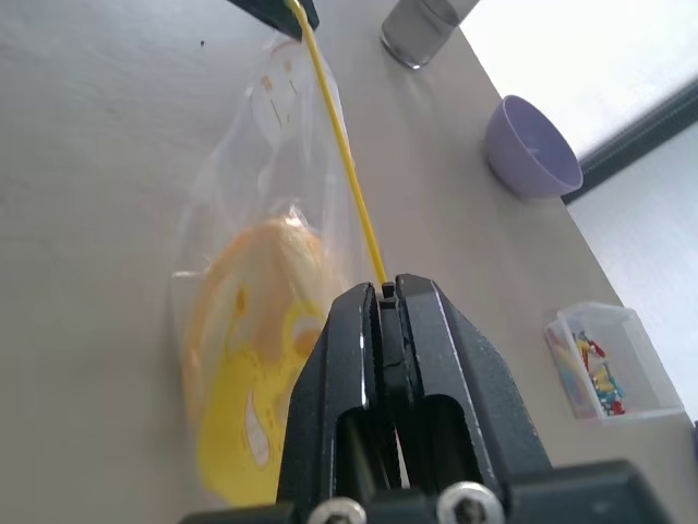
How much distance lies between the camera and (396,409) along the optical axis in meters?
0.069

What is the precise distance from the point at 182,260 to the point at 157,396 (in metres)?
0.073

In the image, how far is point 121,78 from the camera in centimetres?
25.6

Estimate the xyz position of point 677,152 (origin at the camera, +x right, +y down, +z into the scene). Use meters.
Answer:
(0.556, -0.179, 0.703)

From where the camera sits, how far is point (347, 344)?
72 millimetres

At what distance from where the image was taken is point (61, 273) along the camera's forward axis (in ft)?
0.632

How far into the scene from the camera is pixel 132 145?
24.3 cm

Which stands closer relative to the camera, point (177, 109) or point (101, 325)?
point (101, 325)

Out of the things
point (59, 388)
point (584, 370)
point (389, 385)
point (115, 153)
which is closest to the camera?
point (389, 385)

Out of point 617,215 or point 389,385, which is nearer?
point 389,385

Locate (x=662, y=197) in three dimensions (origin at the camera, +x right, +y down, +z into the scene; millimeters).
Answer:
(548, -108, 726)

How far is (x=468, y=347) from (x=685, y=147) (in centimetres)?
85.3

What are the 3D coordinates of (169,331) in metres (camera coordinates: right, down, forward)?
(-0.086, 0.035, 0.214)

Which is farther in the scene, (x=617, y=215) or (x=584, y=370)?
(x=617, y=215)

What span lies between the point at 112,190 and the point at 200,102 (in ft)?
0.326

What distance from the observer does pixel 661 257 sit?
72.5 cm

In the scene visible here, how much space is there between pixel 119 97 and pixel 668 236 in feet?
2.723

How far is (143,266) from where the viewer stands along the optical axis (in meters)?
0.219

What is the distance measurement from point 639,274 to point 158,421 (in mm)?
819

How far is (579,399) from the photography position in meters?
0.419

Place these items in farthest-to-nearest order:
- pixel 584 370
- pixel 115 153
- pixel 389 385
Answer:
pixel 584 370
pixel 115 153
pixel 389 385

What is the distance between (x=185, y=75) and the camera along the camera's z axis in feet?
0.957

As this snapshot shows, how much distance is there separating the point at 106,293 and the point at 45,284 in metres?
0.025
